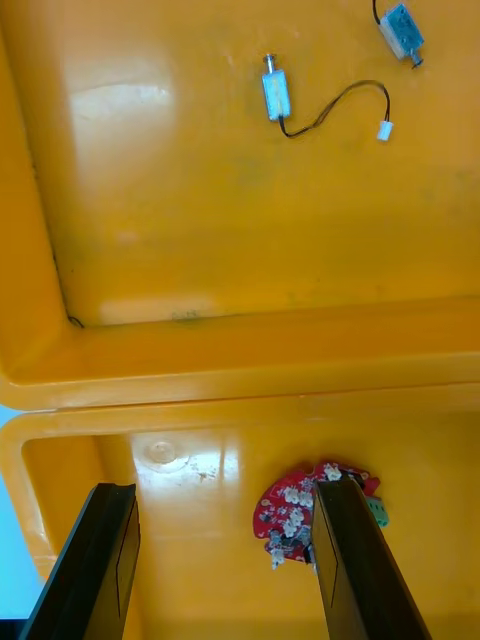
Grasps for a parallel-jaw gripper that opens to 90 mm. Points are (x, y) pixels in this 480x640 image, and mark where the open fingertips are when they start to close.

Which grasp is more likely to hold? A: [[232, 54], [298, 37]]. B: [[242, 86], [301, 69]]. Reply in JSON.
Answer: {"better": "B", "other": "slips"}

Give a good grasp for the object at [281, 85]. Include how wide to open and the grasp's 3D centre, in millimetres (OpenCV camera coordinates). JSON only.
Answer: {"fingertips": [[243, 100], [306, 82]], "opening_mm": 33, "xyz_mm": [23, -112, 200]}

